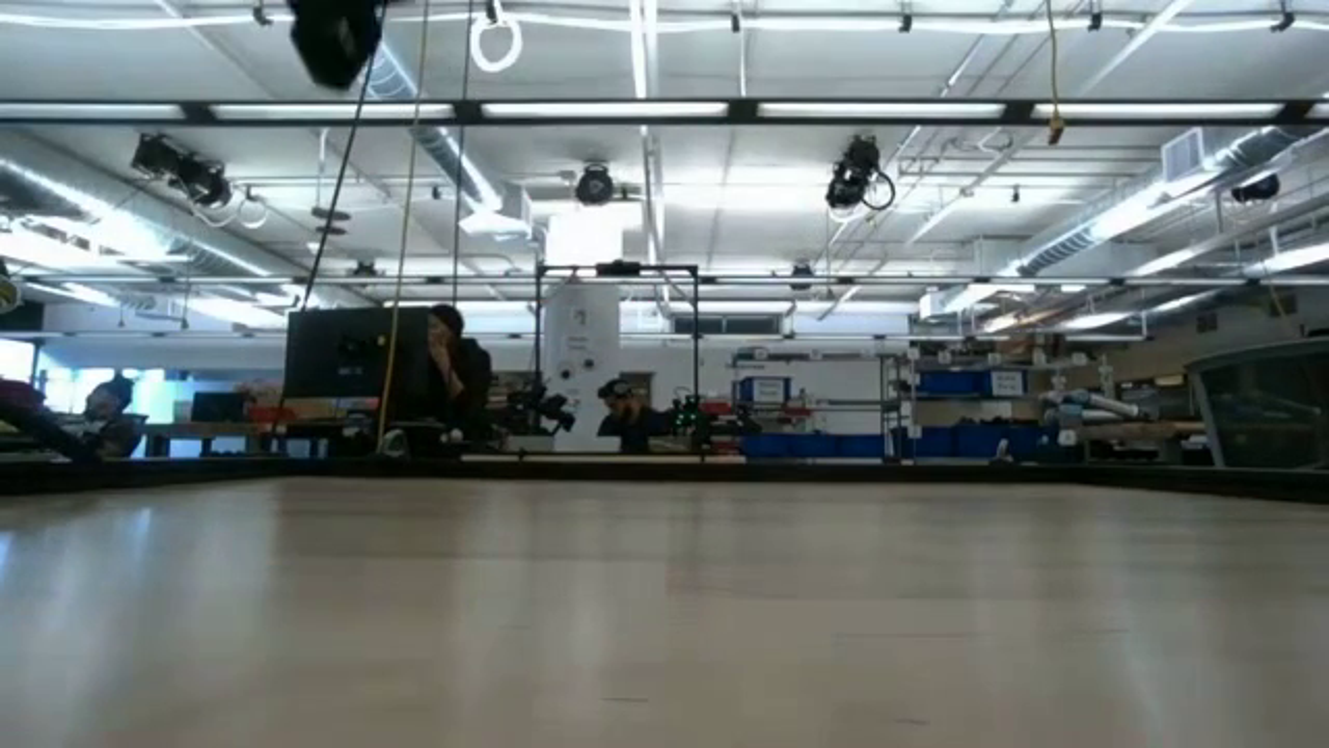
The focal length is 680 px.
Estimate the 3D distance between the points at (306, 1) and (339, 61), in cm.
5.7
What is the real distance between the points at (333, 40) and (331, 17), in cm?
5.7
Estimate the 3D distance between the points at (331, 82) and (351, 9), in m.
0.067
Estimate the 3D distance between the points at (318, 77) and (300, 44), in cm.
2.6
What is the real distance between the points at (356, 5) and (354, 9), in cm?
0.4
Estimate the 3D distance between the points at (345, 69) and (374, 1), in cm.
7.9
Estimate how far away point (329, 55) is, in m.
0.418
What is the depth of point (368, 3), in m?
0.382
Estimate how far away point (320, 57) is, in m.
0.418
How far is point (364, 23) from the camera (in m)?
0.459
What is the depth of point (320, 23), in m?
0.392
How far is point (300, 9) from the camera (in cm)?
39.8
